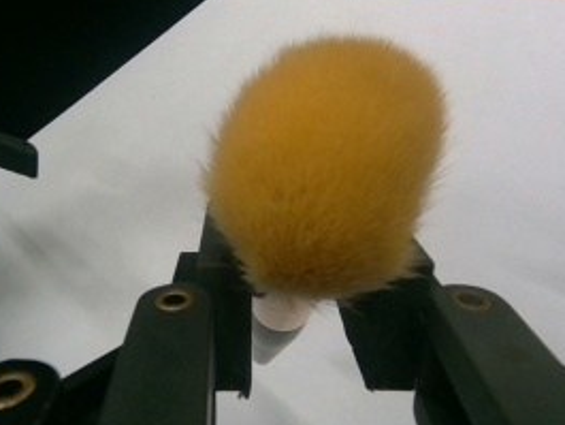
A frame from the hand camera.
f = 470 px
How far apart, point to point, are the point at (250, 60) and the point at (301, 379) (inches)? Answer: roughly 12.7 inches
How far apart, point to point, are the point at (534, 289) and the point at (393, 39) (inches)? Answer: roughly 10.0 inches
How far apart, point to point, are the point at (259, 408) and the point at (461, 297) (inches)? Answer: roughly 7.2 inches
the depth at the point at (124, 41) (inches)? Answer: roughly 41.6 inches
